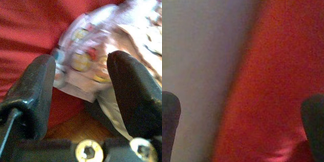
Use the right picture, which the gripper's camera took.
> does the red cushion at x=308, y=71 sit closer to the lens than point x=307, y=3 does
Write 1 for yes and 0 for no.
0
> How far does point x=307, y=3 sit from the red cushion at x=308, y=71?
The red cushion at x=308, y=71 and point x=307, y=3 are 7.2 cm apart.
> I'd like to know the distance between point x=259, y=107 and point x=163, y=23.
A straight line from point x=259, y=107 to point x=163, y=23 would be 16.4 cm long.
